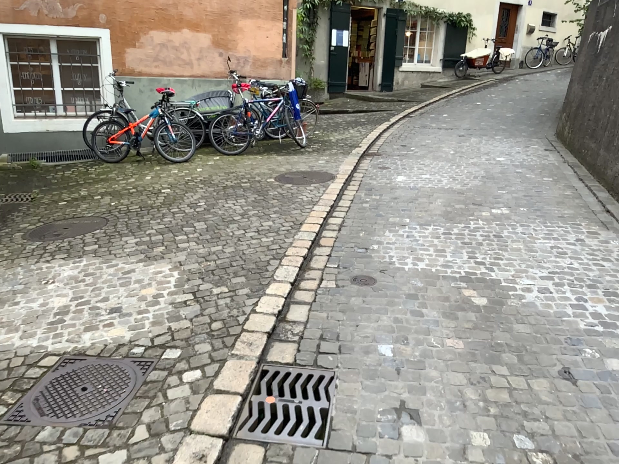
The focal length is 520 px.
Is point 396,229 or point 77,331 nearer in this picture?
point 77,331

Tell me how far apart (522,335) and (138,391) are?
1.98 meters

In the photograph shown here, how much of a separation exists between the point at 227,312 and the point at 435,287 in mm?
1337

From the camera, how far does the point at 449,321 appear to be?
2934 millimetres

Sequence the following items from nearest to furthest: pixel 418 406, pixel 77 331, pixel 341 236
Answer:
pixel 418 406 → pixel 77 331 → pixel 341 236

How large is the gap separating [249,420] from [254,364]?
1.21ft

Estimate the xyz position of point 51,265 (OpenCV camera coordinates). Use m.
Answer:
(-1.84, 0.24, 3.77)

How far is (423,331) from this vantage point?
9.31 ft

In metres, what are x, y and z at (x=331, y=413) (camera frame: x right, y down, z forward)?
(0.12, 0.78, 2.22)

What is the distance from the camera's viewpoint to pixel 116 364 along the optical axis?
2.54 metres

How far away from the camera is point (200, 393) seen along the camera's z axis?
7.50 ft

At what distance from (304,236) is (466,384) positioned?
6.57 feet

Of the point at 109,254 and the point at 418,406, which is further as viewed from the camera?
the point at 109,254

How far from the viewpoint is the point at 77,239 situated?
4297 mm

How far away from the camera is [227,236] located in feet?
13.7

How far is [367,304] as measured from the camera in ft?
10.3

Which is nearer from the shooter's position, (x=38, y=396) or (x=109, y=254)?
(x=38, y=396)

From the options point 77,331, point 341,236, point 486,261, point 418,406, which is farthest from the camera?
point 341,236

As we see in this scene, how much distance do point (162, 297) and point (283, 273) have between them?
79 centimetres

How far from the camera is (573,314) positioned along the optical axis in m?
3.02

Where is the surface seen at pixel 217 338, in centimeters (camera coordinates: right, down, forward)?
(-45, 55, 270)

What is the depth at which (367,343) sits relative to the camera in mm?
2729

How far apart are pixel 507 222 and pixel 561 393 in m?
2.36
